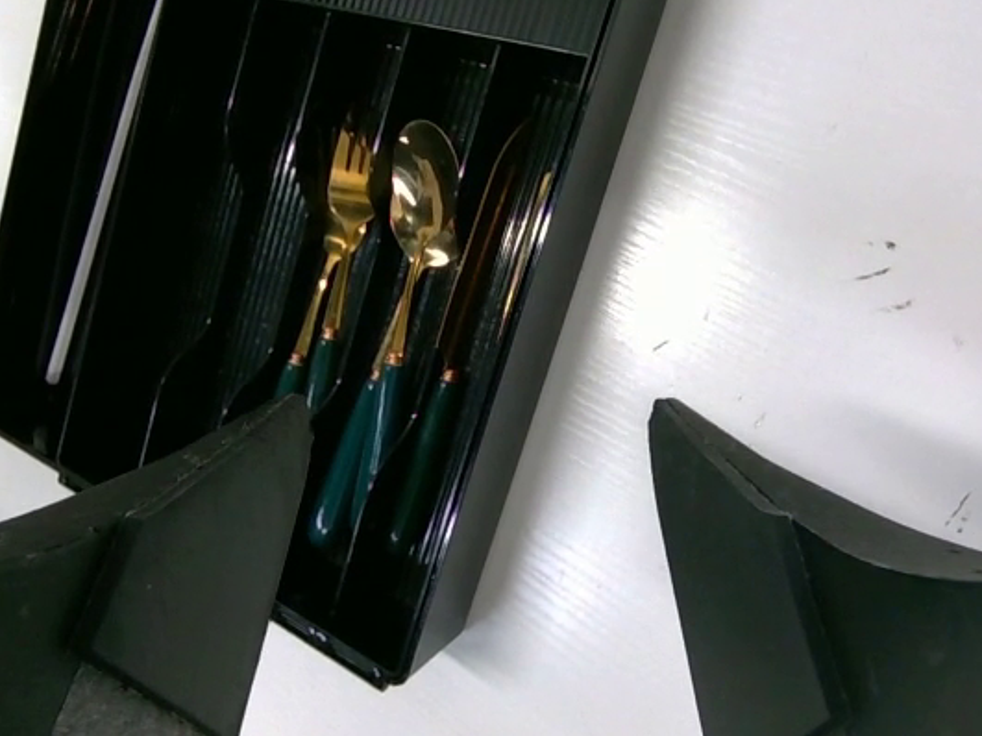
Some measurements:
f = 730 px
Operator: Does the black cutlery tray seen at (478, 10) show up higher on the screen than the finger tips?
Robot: yes
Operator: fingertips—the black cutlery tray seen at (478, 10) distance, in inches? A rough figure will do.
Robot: roughly 9 in
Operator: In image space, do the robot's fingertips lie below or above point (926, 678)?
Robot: above
